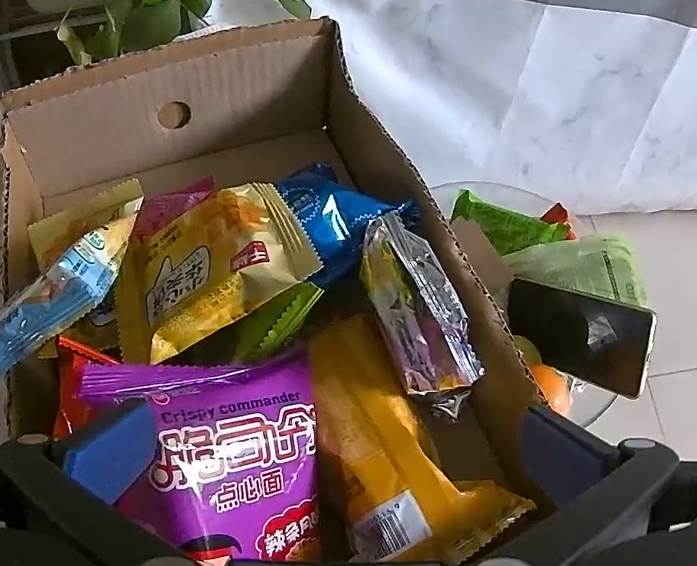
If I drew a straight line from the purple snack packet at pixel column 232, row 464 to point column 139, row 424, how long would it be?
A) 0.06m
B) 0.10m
A)
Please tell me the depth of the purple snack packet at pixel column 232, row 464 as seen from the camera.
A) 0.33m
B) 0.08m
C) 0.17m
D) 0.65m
C)
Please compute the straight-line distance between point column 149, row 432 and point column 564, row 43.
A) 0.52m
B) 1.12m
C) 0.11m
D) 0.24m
A)
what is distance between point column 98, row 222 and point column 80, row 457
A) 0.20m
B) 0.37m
A)
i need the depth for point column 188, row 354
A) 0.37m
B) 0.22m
B)
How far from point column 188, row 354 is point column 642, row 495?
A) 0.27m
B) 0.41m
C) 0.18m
C)
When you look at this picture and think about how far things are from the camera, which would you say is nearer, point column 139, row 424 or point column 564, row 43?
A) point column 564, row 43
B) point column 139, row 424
B)
